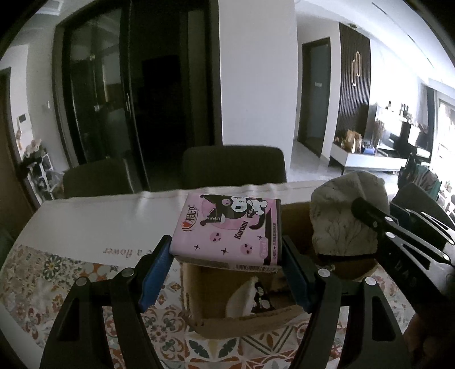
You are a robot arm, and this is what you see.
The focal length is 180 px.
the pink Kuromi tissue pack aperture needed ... 7 cm.
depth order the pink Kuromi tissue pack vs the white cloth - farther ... The white cloth.
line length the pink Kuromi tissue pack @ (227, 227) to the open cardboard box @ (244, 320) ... 10 cm.
